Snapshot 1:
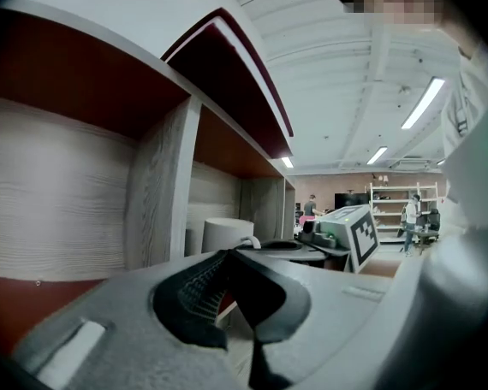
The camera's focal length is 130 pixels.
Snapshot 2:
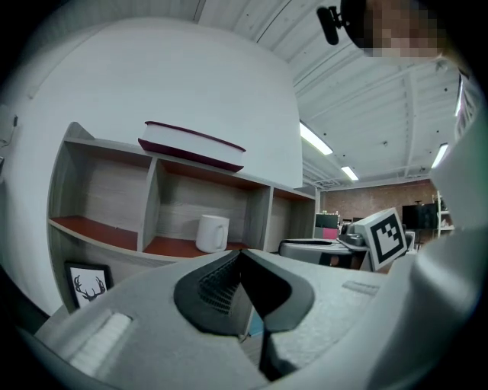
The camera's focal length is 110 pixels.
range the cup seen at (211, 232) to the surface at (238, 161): 18 centimetres
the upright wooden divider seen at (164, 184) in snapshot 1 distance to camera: 8 centimetres
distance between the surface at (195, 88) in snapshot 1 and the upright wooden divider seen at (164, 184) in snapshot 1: 8 centimetres
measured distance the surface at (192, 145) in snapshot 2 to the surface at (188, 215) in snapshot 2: 23 centimetres
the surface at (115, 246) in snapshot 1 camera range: 12 centimetres
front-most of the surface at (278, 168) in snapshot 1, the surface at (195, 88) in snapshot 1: The surface at (195, 88) in snapshot 1
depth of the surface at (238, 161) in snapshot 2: 25 centimetres
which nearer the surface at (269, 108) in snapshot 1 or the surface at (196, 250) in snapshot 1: The surface at (269, 108) in snapshot 1
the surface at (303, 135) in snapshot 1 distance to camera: 296 centimetres
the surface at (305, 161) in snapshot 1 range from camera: 461 centimetres
